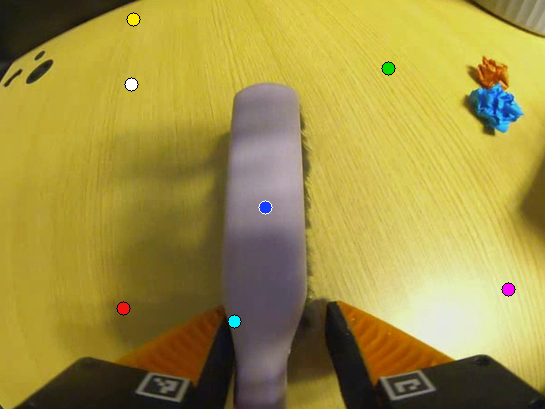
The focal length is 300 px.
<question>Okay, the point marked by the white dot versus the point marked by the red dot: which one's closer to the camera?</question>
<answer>the point marked by the red dot</answer>
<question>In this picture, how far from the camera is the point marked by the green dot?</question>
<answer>19.9 centimeters</answer>
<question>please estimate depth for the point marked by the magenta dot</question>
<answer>13.2 centimeters</answer>
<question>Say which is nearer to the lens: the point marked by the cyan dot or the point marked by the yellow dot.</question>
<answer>the point marked by the cyan dot</answer>
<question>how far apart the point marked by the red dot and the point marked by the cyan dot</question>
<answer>9.0 centimeters</answer>
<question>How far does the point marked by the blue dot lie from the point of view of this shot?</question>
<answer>11.7 centimeters</answer>
